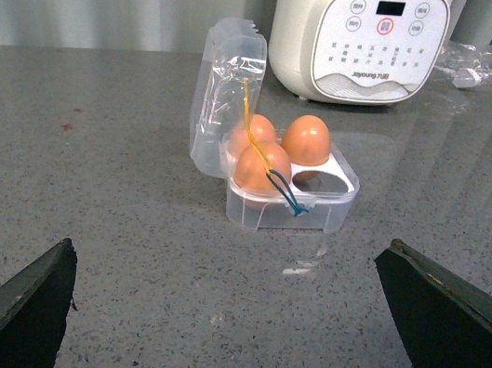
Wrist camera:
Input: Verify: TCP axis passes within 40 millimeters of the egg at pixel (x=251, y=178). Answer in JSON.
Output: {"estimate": false}
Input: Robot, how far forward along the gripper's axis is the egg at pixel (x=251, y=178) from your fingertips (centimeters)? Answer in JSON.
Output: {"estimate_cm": 14.8}
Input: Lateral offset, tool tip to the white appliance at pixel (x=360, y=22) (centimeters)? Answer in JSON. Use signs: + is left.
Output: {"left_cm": -18.3}
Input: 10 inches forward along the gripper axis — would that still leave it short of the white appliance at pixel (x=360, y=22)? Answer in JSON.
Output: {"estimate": true}
